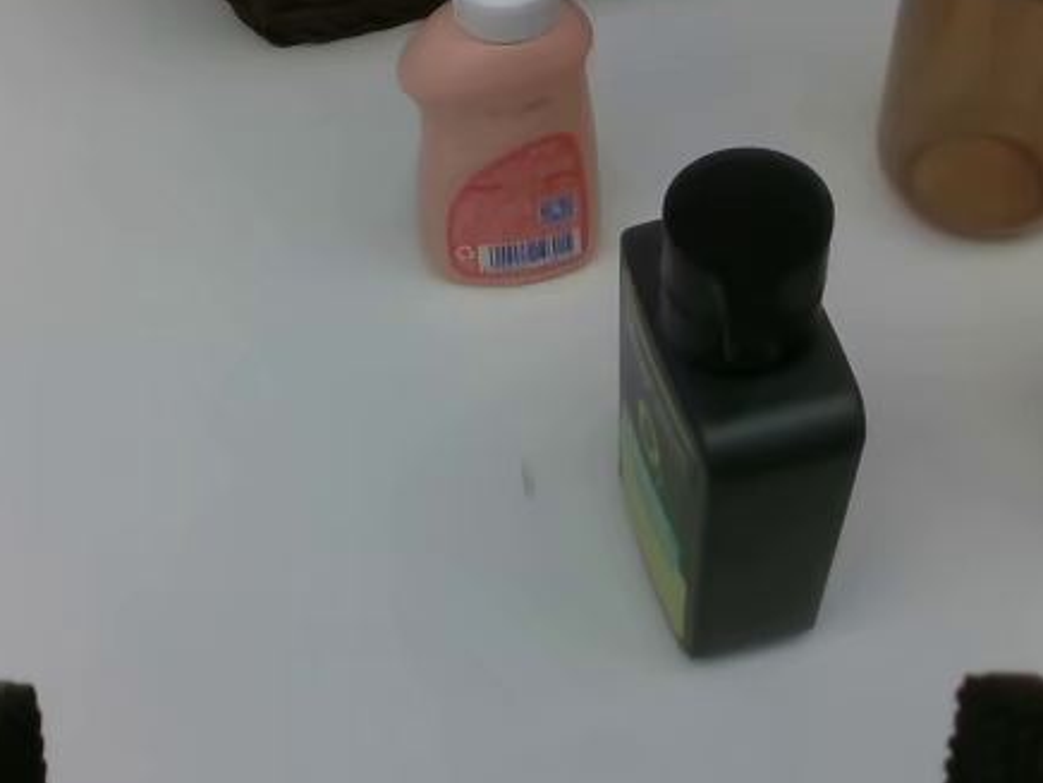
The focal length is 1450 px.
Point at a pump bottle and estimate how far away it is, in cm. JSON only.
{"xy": [505, 123], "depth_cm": 39.8}
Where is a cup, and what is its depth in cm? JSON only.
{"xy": [1029, 27], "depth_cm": 36.5}
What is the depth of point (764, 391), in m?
0.29
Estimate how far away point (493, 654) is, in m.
0.38
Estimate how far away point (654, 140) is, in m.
0.49
